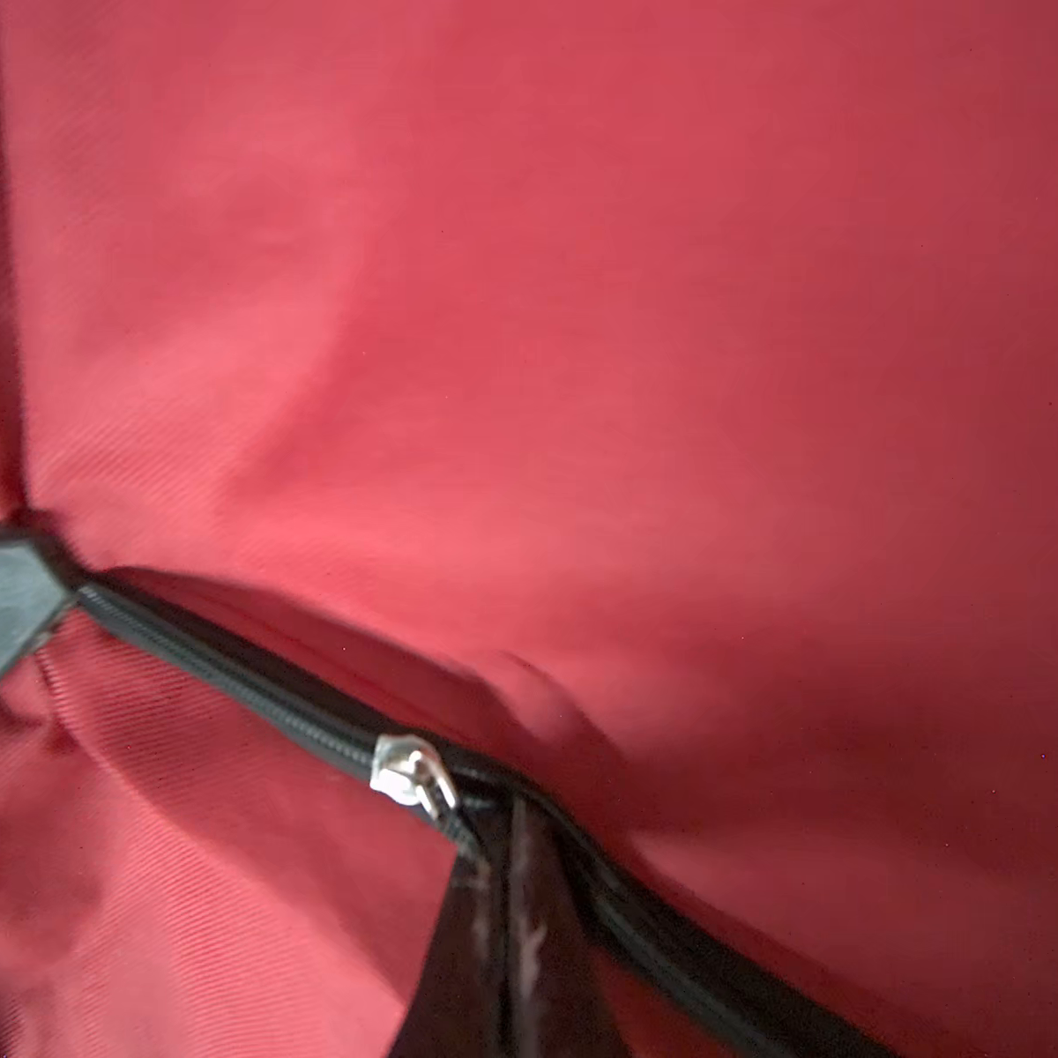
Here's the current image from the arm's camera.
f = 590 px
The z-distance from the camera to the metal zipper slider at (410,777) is 9.8 centimeters.
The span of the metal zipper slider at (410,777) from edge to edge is 1.5 centimeters.
